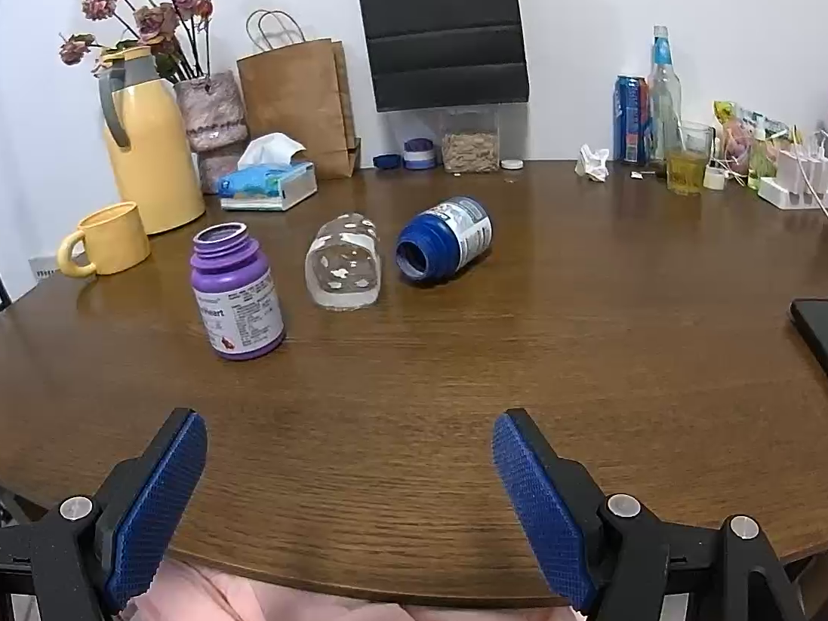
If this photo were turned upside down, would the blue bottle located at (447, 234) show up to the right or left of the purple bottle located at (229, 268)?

Left

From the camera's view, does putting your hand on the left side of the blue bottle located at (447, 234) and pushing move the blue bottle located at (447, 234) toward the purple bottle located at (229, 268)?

No

